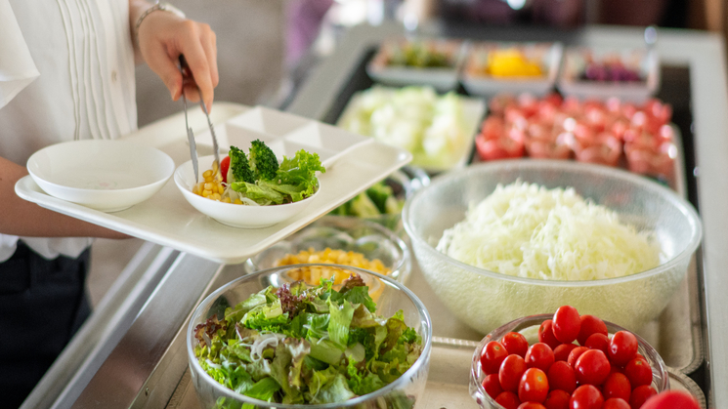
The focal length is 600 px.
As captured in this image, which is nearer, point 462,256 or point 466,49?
point 462,256

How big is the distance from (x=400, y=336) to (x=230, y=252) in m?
0.25

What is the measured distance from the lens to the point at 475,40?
258cm

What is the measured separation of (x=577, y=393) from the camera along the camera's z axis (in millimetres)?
717

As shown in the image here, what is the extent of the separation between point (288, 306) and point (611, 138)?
1.30 metres

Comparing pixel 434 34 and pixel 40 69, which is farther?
pixel 434 34

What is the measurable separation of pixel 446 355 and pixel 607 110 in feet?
4.34

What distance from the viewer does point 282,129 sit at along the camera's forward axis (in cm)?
121

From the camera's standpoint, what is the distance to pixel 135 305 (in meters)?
1.10

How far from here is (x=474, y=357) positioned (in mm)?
827

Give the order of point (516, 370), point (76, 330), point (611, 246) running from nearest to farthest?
1. point (516, 370)
2. point (611, 246)
3. point (76, 330)

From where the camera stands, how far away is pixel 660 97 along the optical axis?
6.94ft

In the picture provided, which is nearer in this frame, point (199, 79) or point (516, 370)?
point (516, 370)

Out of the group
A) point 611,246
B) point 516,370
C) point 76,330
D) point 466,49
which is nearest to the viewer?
point 516,370

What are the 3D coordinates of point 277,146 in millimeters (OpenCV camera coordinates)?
(-161, -107, 1104)

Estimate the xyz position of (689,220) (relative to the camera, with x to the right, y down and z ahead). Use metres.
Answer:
(0.59, 0.03, 1.09)

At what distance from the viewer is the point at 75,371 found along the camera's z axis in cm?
100

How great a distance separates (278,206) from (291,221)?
0.06 m

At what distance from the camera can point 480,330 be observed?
1026mm

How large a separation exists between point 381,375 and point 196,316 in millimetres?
284

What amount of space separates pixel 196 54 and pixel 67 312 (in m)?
0.77

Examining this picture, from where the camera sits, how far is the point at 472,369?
0.81 metres

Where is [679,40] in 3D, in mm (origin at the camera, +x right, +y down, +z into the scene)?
(1263, -657, 2391)
